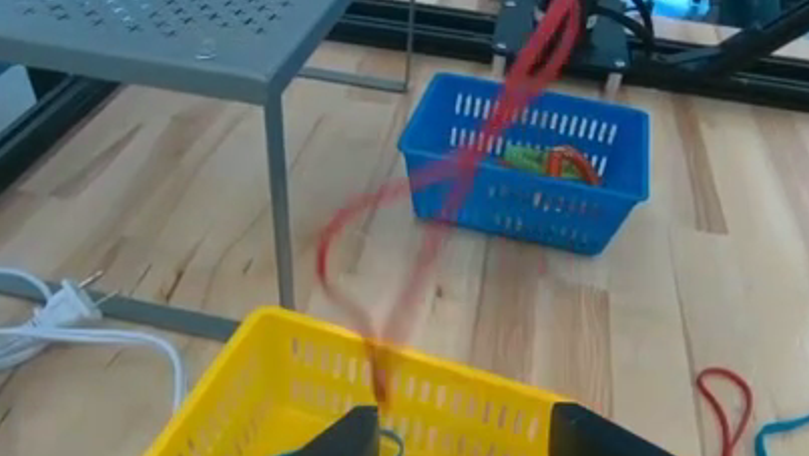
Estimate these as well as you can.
The camera sees the yellow bin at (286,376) at a depth of 30.8 cm.
In the photo, the yellow bin is found to the left of the gripper.
